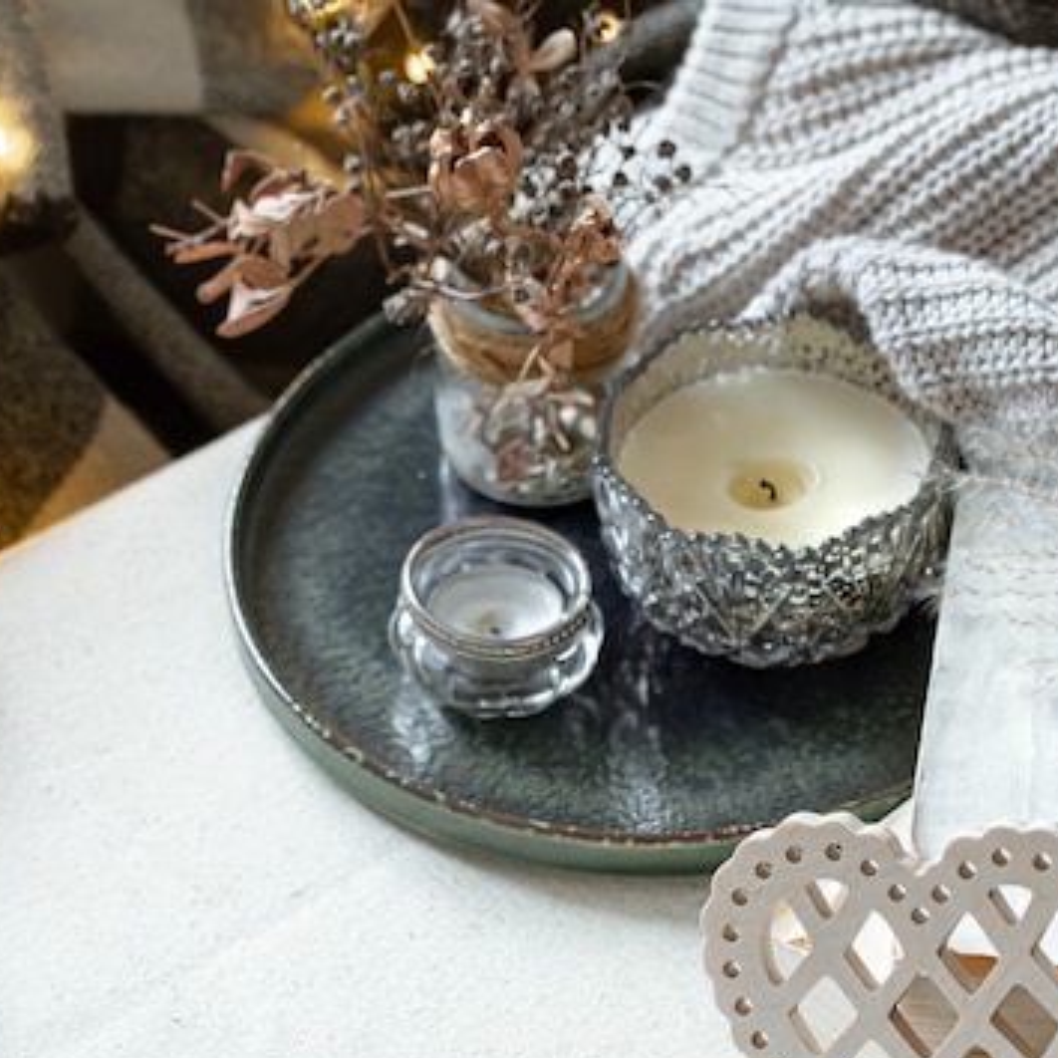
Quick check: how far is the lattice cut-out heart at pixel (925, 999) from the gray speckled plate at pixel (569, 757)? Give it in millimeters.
They're about 169 millimeters apart.
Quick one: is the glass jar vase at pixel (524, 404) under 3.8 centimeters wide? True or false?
False
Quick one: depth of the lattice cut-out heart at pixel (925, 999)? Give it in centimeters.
The lattice cut-out heart at pixel (925, 999) sits about 91.0 centimeters away.
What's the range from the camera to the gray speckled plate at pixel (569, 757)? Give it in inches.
40.9 inches from the camera.
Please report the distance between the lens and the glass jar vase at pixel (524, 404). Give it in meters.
I'd estimate 1.094 meters.
